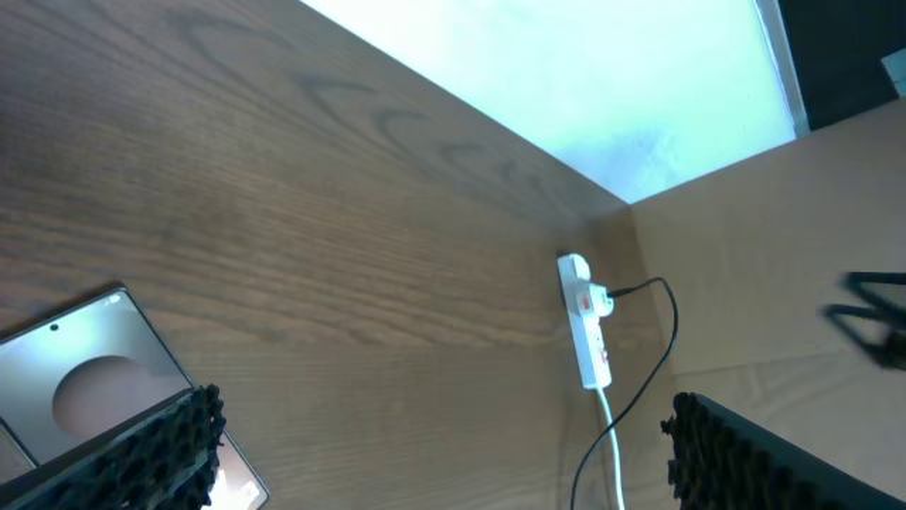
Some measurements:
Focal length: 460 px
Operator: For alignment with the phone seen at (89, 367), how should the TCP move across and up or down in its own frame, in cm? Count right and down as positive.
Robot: (-20.3, 9.4)
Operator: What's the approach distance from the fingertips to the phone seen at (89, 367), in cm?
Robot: 12.8
